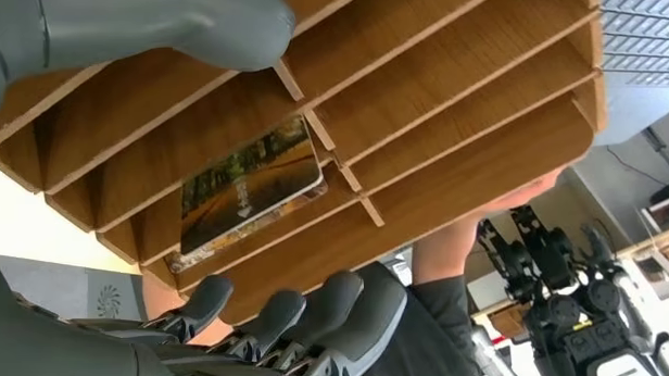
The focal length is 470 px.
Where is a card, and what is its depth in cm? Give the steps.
Pixel: (248, 182)
Edges: (182, 227), (313, 151)
Size in the image = sqrt((313 - 182)^2 + (227 - 151)^2) = 151 px
Physical size ≈ 5.2 cm
Depth = focal length * physical size / size in the image = 470 * 5.2 / 151 = 16.2 cm
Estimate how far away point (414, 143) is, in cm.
19.0
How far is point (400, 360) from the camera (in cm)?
78.1
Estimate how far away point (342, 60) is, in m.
0.16
